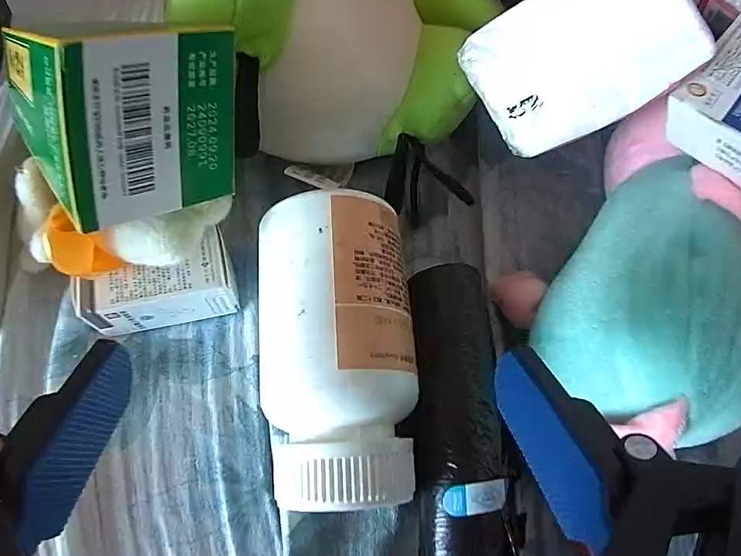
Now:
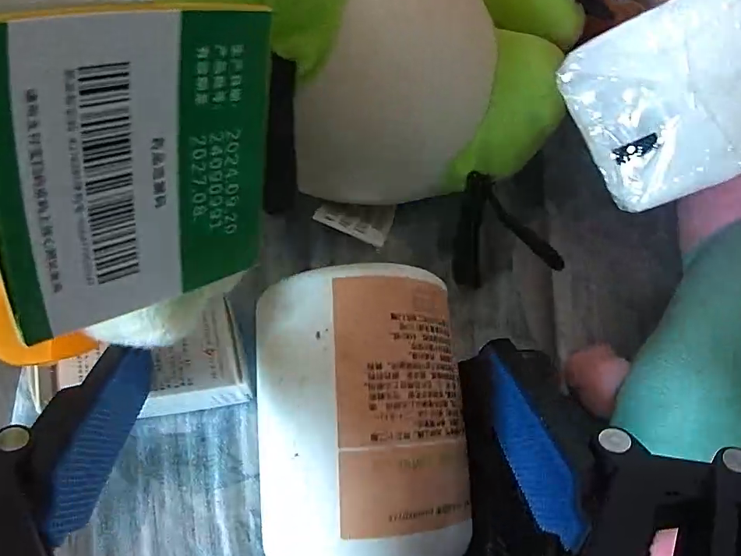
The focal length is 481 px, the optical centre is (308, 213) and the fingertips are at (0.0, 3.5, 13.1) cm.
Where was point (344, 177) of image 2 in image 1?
[302, 140]
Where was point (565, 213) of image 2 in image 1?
[499, 169]
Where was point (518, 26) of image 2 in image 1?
[441, 20]
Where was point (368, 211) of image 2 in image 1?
[331, 169]
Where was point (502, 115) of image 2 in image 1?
[422, 89]
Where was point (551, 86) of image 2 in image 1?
[457, 64]
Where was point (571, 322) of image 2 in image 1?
[499, 252]
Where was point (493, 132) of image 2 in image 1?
[415, 102]
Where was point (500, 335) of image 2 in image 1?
[437, 262]
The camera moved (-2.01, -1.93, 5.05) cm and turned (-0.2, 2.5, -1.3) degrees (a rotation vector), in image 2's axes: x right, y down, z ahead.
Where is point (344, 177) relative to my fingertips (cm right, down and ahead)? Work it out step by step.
In image 1: (302, 140)
Lens distortion: small
Without the rotation = (302, 140) rotated by (0.2, -2.5, 1.3) degrees = (283, 138)
Shift in x = 283 - 344 = -61 px
Pixels from centre = 283 - 308 = -25 px
Depth = (focal length × move right - pixels from centre × move ahead) / shift = (481 × (-2.01) - (-25) × 5.05) / (-61) = (-966.81 - (-126.25)) / (-61) = -840.56 / (-61) = 13.8 cm
Right of the camera = (x - centre x) × depth / focal length = (344 - 308) × 13.8 / 481 = 1.0 cm
Down from the camera = (y - centre y) × depth / focal length = (177 - 213) × 13.8 / 481 = -1.0 cm
Offset = (right, down, depth) - fingertips = (1.0, -1.0, 13.8) - (0.0, 3.5, 13.1) = (1.0, -4.5, 0.7) cm
Between the fingers? no
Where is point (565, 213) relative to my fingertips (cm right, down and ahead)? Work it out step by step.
In image 1: (499, 169)
Lens distortion: too large to triangulate
Depth ≈ 17.1 cm
Right of the camera ≈ 10.2 cm
Down from the camera ≈ 0.0 cm
Offset = (right, down, depth) - fingertips = (10.2, 0.0, 17.1) - (0.0, 3.5, 13.1) = (10.2, -3.5, 4.0) cm
Between the fingers? no
